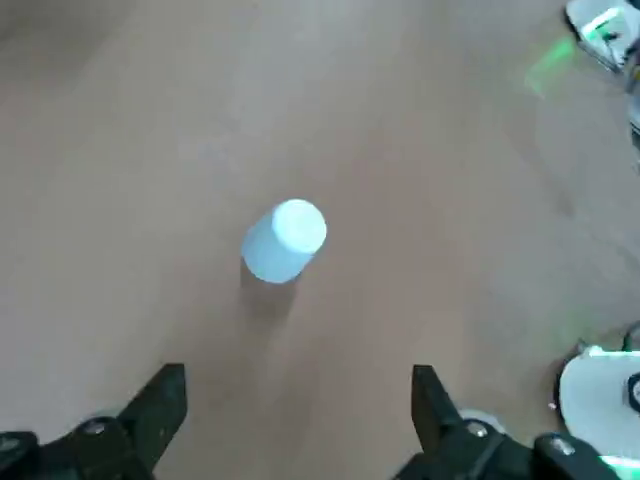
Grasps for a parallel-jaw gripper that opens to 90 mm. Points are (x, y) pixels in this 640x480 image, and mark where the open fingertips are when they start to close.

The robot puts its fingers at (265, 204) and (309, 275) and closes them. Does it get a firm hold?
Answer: Yes

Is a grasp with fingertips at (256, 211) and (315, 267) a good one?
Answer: Yes

